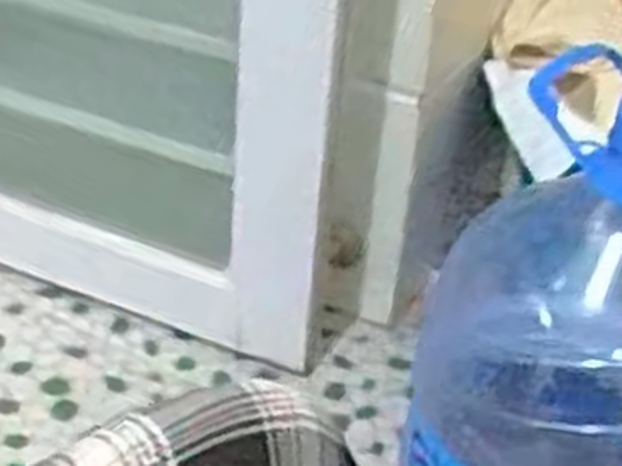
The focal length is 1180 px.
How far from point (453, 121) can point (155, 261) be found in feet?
1.088

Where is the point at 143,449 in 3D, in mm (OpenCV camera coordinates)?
(-66, 85, 462)

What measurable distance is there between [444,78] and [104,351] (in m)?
0.437

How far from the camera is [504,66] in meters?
1.136

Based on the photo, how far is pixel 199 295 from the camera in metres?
1.183

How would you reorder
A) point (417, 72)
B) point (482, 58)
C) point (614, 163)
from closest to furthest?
point (614, 163), point (417, 72), point (482, 58)

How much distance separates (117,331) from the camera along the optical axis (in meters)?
1.213

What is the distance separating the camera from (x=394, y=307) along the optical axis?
126.3cm

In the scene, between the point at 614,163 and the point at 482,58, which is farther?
the point at 482,58

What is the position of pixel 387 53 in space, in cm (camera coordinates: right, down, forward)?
(6.6, -15.5, 103.1)

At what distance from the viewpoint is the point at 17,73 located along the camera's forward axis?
3.793 ft

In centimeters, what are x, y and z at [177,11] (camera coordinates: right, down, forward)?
(-11.5, -19.0, 101.8)

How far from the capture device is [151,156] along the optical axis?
1139mm

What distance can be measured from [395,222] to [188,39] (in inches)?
11.80

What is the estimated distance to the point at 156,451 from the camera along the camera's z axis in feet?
1.512

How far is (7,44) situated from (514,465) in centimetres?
64.1

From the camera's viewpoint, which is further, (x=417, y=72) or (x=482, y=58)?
(x=482, y=58)

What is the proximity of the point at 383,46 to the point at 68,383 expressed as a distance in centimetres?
45.0

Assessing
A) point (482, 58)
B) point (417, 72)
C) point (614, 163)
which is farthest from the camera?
point (482, 58)

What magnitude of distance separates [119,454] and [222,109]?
647mm

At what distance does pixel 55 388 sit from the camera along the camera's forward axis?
114.4 cm

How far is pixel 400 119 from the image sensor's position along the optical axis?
1111mm
